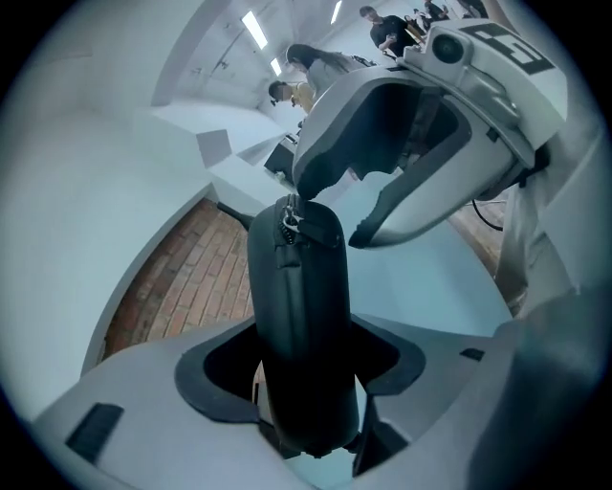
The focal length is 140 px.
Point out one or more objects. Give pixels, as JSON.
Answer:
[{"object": "case", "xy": [296, 325]}]

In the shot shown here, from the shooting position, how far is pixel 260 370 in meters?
0.50

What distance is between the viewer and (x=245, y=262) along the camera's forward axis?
2.678ft
